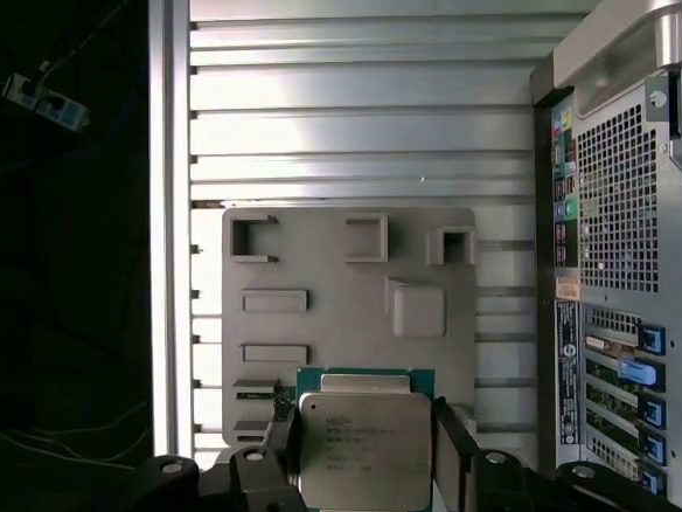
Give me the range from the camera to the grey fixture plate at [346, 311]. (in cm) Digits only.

39.8

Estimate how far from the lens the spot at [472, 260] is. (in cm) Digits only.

36.0

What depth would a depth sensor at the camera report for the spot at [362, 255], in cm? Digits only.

39.7

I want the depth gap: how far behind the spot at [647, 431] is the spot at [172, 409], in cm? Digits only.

14.3

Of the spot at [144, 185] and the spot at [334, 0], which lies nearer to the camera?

spot at [334, 0]

